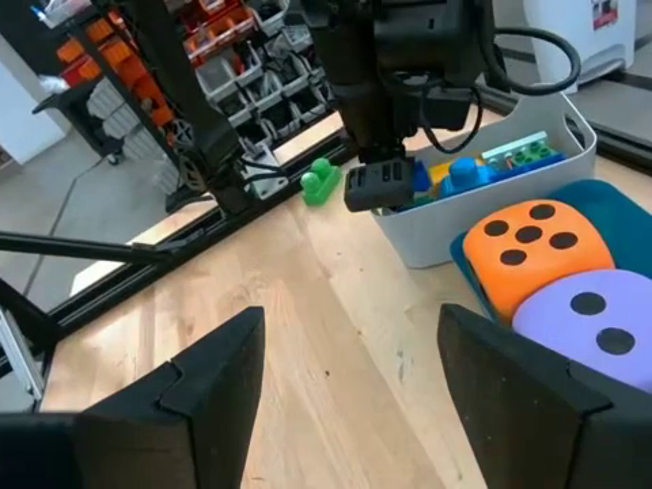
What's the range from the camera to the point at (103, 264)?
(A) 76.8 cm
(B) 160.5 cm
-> A
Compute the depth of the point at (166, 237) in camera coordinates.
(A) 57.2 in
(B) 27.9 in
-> B
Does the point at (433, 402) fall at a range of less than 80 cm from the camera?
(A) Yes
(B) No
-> A
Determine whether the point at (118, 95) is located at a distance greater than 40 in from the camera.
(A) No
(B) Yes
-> B
